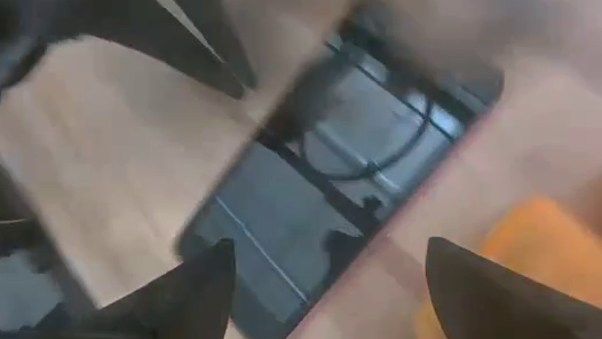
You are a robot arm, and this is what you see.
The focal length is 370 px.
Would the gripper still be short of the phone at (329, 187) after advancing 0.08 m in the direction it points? no
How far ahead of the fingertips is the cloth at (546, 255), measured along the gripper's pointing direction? Roughly 16 mm ahead of the tips.
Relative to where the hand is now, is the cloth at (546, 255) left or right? Going by the photo, right.
